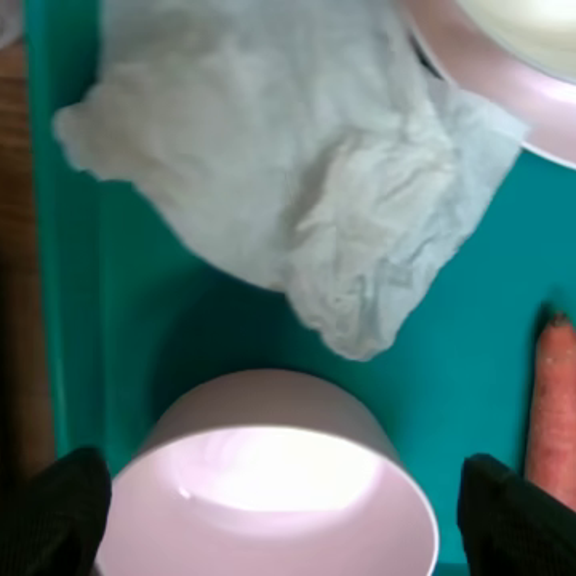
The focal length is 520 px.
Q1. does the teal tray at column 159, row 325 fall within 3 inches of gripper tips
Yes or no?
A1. No

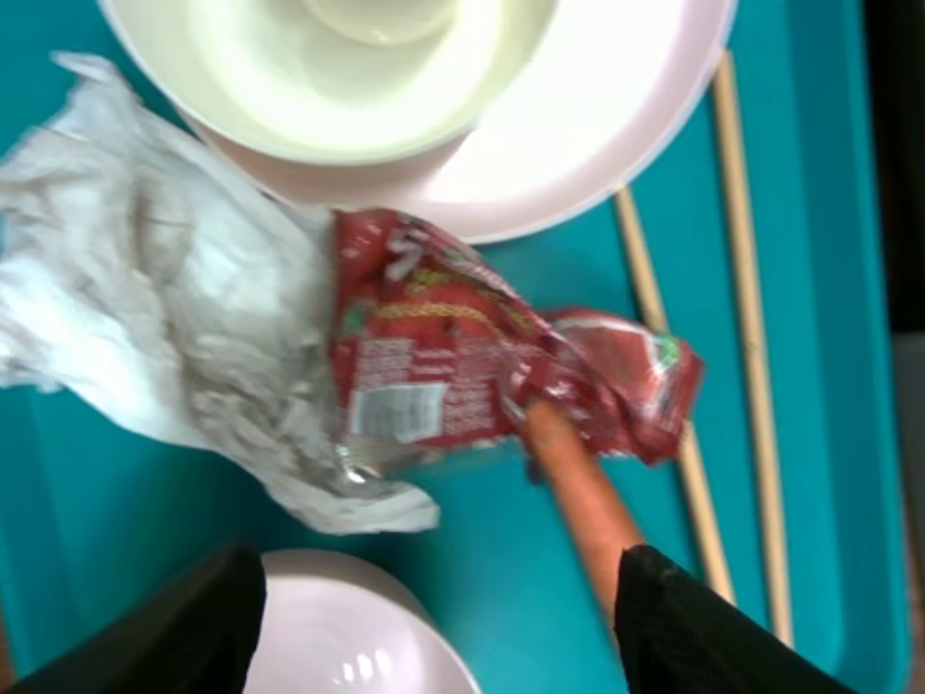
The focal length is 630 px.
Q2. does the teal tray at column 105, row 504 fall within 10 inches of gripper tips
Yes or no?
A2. Yes

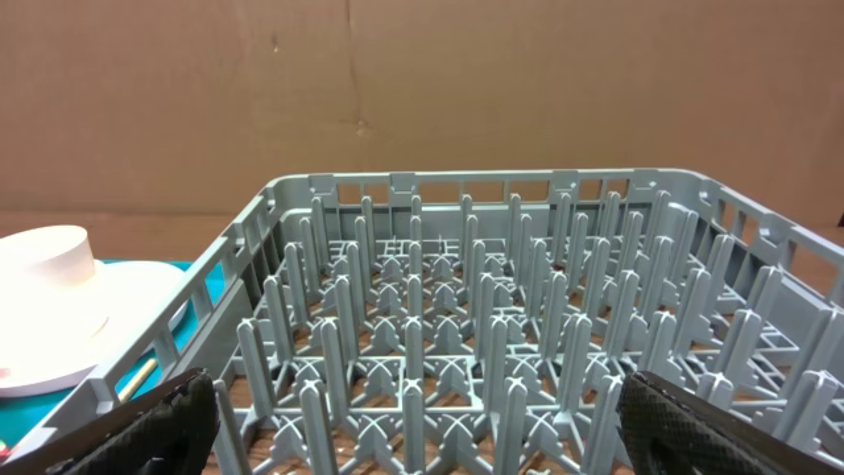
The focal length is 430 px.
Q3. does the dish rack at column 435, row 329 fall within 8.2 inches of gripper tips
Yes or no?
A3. No

